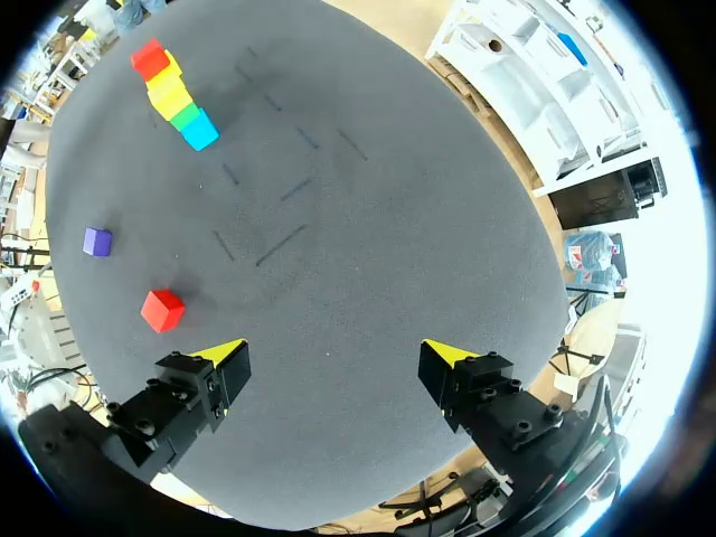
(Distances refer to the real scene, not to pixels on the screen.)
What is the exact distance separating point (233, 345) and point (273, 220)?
0.445ft

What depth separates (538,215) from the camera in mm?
241

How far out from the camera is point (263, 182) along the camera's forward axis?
8.21 inches

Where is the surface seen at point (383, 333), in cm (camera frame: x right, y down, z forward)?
(3.7, 6.9, 21.7)

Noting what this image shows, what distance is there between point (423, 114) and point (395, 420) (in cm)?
35.1

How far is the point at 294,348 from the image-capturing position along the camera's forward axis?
0.21m

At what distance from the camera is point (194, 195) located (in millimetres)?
201

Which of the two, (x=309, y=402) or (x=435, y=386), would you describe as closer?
(x=435, y=386)

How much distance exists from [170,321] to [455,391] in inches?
9.14

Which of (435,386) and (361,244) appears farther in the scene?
(361,244)

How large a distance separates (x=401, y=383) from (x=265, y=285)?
6.59 inches

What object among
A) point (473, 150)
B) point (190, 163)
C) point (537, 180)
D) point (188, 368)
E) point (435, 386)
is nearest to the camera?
point (188, 368)

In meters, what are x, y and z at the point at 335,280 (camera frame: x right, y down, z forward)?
(-0.008, 0.017, 0.213)

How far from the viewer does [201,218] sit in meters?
0.20

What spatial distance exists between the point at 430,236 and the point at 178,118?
27.2 centimetres

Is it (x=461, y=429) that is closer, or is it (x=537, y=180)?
(x=461, y=429)

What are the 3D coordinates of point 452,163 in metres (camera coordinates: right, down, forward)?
(0.121, -0.109, 0.228)

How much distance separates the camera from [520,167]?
1036mm

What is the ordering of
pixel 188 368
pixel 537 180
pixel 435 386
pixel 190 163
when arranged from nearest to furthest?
pixel 188 368
pixel 435 386
pixel 190 163
pixel 537 180

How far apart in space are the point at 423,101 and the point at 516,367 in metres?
0.37

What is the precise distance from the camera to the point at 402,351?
0.717 ft

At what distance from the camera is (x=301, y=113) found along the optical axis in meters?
0.21

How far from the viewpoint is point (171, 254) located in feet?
0.65
